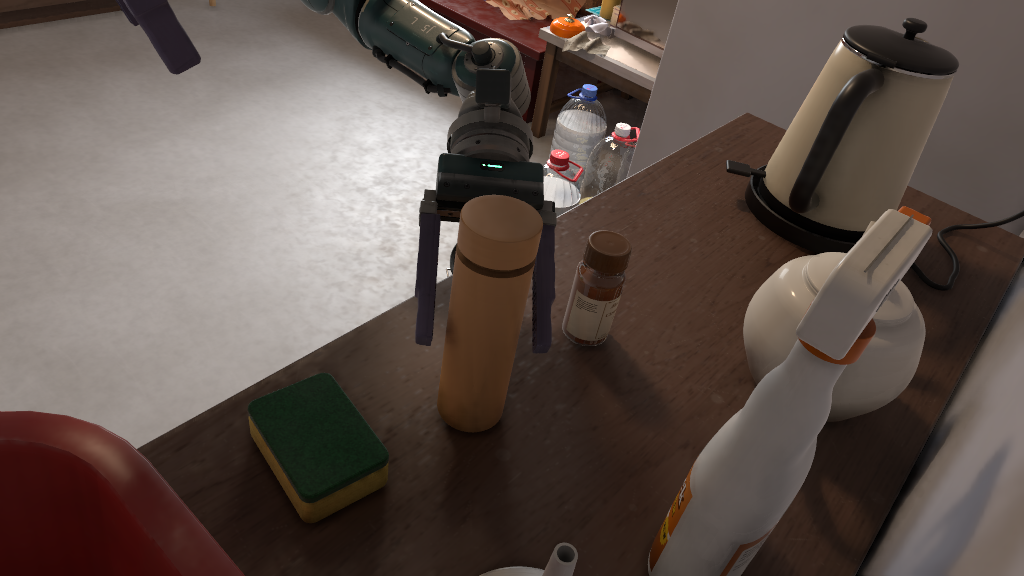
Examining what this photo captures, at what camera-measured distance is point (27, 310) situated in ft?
5.360

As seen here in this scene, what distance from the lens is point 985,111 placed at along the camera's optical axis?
1.280 meters

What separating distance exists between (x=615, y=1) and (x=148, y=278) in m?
1.766

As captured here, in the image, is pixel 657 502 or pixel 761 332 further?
pixel 761 332

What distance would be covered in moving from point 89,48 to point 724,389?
285.5cm

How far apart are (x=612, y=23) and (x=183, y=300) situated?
5.559 feet

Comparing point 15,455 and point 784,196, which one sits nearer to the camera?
point 15,455

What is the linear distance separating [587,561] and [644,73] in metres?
1.981

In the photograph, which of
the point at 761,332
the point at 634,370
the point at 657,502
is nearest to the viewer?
the point at 657,502

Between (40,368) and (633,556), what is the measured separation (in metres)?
1.493

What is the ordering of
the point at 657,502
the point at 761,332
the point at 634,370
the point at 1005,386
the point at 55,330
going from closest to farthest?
the point at 1005,386 → the point at 657,502 → the point at 761,332 → the point at 634,370 → the point at 55,330

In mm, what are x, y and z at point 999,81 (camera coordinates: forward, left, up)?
(1248, -854, 362)

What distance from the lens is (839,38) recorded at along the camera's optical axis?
1.390 m

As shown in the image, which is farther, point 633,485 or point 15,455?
point 633,485

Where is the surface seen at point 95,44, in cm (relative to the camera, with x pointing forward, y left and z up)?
(268.4, 156.9, 91.7)

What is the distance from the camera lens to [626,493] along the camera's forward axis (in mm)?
531

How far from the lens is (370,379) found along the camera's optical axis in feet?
1.899

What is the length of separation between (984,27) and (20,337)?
2.010 m

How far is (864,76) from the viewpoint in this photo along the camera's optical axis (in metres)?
0.696

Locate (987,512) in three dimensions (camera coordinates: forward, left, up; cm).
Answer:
(30.7, -20.5, -9.7)

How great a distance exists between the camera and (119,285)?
173.8 centimetres

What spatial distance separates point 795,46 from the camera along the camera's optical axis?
1451 mm

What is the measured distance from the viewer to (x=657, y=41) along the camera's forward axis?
7.550 ft
